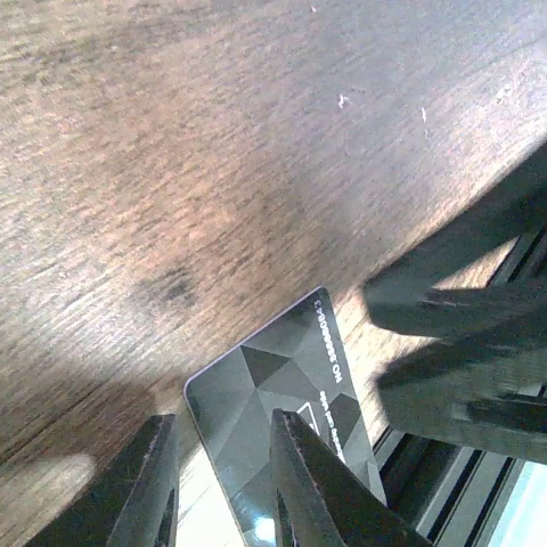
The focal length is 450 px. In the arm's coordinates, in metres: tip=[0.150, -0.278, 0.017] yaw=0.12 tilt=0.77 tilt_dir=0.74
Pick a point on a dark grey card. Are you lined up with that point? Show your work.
Dark grey card: at (290, 367)
Spot straight below the gripper: (196, 426)
Offset right in the picture ≈ 0.030 m
Offset up in the picture ≈ 0.009 m
Picture right, in the arm's axes = (cos(yaw), sin(yaw)) = (cos(0.12), sin(0.12)) = (0.993, 0.120)
Picture up, in the arm's axes = (-sin(yaw), cos(yaw)) = (-0.120, 0.993)
Move = offset right × picture right + offset up × picture up = 0.030 × (0.993, 0.120) + 0.009 × (-0.120, 0.993) = (0.029, 0.013) m
Target = tip + move = (0.150, -0.278) + (0.029, 0.013) = (0.179, -0.265) m
Distance to move = √(0.029² + 0.013²) = 0.032 m
Lined up (within 0.02 m)? 0.032 ≥ 0.02, so no
